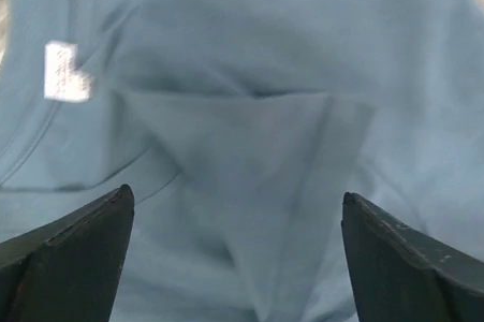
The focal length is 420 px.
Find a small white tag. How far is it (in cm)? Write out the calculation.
Pixel: (67, 85)
Edges: (68, 44), (68, 101)
Apparent span = 101 - 44 = 57 px
Physical span ≈ 2.6 cm
Distance from the camera = focal length · physical span / apparent span = 420 · 2.6 / 57 = 19.2 cm
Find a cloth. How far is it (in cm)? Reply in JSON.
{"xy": [283, 61], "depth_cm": 21.6}
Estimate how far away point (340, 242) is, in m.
0.252
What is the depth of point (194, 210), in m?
0.227
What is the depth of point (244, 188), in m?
0.228
